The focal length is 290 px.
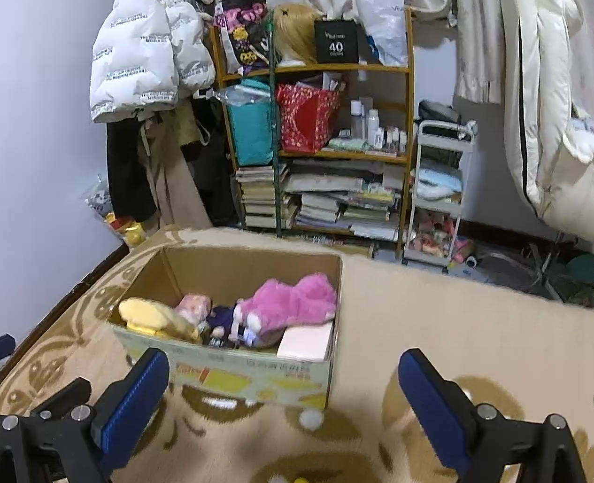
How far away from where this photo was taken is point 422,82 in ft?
3.253

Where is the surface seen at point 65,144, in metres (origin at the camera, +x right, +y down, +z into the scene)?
(-0.962, -0.446, 0.889)

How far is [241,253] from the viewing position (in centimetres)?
35.3

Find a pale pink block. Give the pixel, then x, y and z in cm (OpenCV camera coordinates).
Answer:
[306,341], at (1.1, 10.5, 29.5)

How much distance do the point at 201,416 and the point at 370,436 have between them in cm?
19.5

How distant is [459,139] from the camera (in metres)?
0.792

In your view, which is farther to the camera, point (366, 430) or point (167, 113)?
point (167, 113)

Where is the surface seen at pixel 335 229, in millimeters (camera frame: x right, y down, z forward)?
(155, -49, 1169)

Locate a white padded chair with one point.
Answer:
[567, 122]

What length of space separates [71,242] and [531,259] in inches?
81.61

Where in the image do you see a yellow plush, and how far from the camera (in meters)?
(149,317), 0.258 meters

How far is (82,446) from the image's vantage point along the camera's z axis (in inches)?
1.70

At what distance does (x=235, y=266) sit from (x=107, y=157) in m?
0.966

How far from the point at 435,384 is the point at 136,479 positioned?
1.109ft

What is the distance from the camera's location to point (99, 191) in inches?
40.78

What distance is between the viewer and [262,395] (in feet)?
0.919

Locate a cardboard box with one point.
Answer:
[238,371]

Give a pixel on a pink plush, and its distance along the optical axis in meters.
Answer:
[295,301], 0.301 meters

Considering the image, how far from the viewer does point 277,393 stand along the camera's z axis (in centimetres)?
26.9

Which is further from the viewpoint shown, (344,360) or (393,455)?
(344,360)

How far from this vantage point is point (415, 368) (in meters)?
0.090
